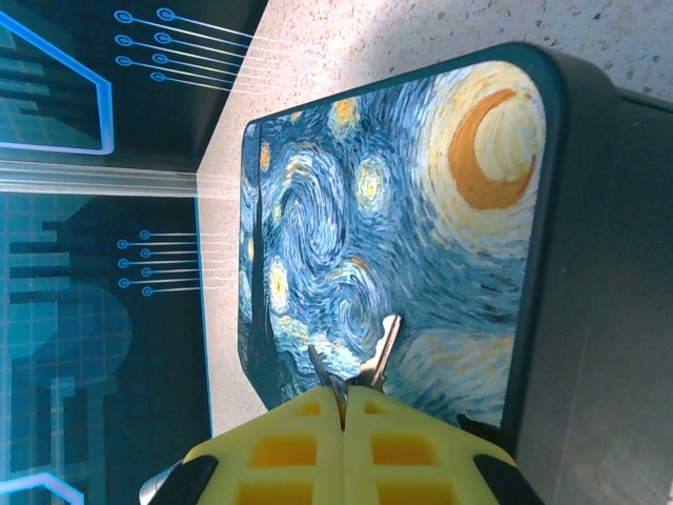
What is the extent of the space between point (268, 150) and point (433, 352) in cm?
11.8

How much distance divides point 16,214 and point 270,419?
2.734 ft

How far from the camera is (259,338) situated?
19.1 cm

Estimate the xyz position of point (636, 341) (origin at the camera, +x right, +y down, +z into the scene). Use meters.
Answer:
(0.059, 0.017, 0.080)

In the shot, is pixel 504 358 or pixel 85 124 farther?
pixel 85 124

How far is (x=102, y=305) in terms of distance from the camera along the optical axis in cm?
73.3

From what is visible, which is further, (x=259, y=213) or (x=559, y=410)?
(x=259, y=213)

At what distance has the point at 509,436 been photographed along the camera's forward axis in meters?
0.07

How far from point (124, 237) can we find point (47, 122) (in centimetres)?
24.0

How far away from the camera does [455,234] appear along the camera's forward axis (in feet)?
0.26

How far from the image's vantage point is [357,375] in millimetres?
113

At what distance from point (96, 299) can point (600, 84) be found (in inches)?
32.42

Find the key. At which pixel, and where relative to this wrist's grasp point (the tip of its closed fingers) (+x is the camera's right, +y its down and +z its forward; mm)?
(386, 344), offset (10, -13, 7)

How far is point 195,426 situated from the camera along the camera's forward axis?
760mm

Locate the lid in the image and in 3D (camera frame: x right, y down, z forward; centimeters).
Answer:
(421, 179), at (1.8, -1.6, 8.8)

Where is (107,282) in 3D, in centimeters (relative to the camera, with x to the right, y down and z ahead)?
(-41.9, 4.7, 74.3)

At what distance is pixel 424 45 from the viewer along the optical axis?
198 millimetres

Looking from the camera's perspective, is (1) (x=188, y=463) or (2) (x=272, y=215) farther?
(2) (x=272, y=215)

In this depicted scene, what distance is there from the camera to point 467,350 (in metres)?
0.08
